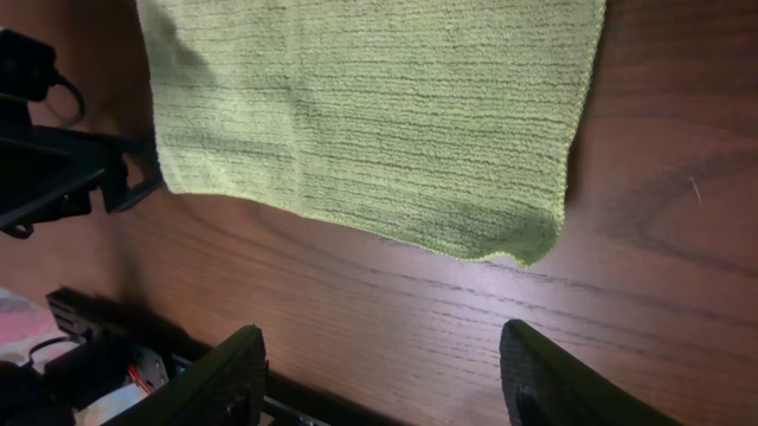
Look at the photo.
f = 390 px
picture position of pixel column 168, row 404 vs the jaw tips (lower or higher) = Lower.
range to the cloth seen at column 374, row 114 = 210 mm.
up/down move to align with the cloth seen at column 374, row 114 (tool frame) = 32 mm up.
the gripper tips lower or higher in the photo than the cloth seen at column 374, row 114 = Lower.
